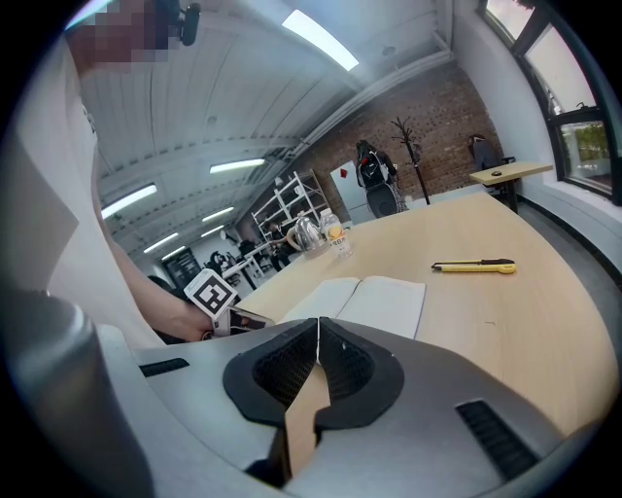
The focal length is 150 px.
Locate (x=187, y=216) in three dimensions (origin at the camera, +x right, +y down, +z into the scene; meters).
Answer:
(-3.873, -0.957, 3.517)

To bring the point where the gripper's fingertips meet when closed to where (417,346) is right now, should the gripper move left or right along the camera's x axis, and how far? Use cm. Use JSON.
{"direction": "right", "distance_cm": 6.2}

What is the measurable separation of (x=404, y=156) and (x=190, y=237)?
6.41 m

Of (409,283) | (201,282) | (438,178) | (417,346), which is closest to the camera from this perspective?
(417,346)

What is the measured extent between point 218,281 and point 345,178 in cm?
279.5

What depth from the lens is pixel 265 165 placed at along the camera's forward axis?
3451mm

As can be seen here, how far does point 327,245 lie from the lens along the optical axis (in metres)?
0.77

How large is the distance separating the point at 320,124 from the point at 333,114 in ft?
1.19

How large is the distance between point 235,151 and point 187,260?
414.0cm

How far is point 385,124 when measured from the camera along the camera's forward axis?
82.79 inches

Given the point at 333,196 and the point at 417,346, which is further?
the point at 333,196

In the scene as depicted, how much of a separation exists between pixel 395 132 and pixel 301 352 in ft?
10.81

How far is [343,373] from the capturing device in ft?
0.24

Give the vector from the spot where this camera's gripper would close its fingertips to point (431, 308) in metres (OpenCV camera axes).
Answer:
(0.192, 0.045, 0.086)

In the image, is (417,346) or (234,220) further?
(234,220)

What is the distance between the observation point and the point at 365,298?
277 millimetres

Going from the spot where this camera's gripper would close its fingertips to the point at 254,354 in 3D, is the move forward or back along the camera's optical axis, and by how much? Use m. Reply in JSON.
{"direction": "back", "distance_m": 0.046}

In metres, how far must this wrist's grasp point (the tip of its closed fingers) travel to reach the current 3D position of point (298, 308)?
0.29

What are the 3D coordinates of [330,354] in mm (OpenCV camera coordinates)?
(10, 73, 87)

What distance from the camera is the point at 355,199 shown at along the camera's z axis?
8.699 ft

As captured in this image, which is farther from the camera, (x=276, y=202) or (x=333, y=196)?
(x=276, y=202)

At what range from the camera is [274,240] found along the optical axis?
2.79 metres

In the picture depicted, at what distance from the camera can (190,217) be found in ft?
12.14

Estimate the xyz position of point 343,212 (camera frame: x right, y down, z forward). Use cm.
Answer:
(68.8, -90.5, 362.0)

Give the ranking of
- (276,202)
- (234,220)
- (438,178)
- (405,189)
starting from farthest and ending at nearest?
1. (234,220)
2. (276,202)
3. (405,189)
4. (438,178)

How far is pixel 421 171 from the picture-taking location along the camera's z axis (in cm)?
215.6

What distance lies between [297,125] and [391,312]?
11.884 ft
